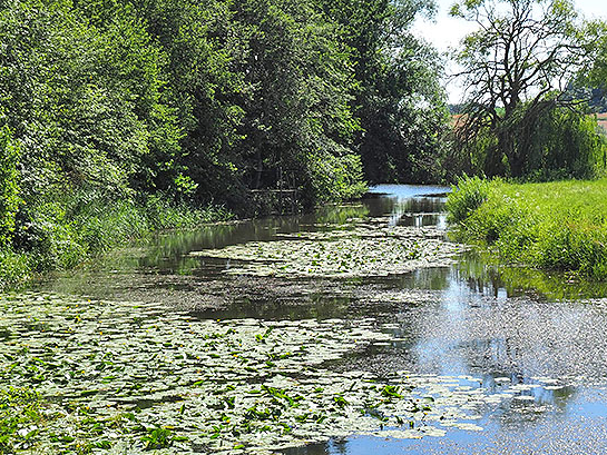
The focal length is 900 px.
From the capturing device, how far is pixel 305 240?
82.3 ft

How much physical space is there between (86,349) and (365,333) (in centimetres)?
368

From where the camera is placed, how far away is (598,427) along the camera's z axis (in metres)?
7.78

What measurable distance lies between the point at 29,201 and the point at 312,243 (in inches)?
296

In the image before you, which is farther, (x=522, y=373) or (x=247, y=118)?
(x=247, y=118)

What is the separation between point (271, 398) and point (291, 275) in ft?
31.1

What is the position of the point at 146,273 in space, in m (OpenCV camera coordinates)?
(-3.29, 0.96, 18.93)

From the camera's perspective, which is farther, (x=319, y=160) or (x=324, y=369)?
(x=319, y=160)

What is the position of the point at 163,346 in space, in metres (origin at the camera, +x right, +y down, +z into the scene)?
(-1.75, 1.49, 11.27)

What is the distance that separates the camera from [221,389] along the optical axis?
910cm

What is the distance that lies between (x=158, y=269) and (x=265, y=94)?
59.8 ft

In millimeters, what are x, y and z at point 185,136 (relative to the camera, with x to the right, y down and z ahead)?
(-4227, -3272, 32435)

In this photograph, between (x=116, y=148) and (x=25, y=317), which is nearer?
(x=25, y=317)

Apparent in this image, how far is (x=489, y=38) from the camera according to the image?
49.4m

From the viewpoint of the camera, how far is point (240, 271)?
1887 cm

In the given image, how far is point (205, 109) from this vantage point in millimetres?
34070

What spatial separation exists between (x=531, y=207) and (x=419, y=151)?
3494 centimetres

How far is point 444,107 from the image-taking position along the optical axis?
60.4 metres

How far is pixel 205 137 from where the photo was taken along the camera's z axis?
34.4 m

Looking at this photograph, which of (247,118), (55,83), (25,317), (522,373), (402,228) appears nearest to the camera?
(522,373)

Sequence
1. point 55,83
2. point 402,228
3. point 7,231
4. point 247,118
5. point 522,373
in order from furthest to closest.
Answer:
point 247,118 > point 402,228 > point 55,83 > point 7,231 > point 522,373

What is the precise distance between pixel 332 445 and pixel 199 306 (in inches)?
287

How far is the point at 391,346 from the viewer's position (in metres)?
11.3
